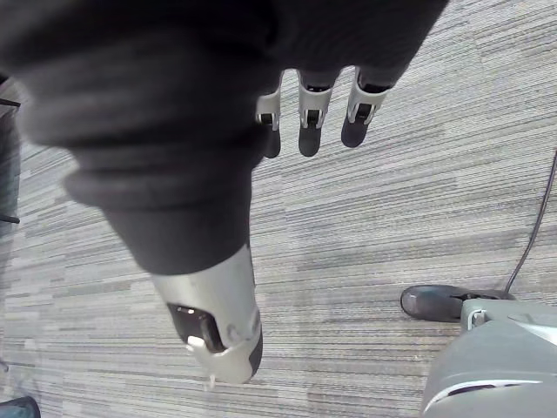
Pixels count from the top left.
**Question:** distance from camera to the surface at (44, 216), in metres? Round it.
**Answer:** 1.20 metres

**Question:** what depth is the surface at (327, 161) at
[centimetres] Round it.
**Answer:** 63 centimetres

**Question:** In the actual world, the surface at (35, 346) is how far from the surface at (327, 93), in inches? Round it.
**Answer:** 57 inches

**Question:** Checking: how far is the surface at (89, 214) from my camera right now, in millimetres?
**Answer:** 1044 millimetres

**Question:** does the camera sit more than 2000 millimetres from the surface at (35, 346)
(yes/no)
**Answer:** no

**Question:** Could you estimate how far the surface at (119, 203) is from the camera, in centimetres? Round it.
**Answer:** 5 centimetres

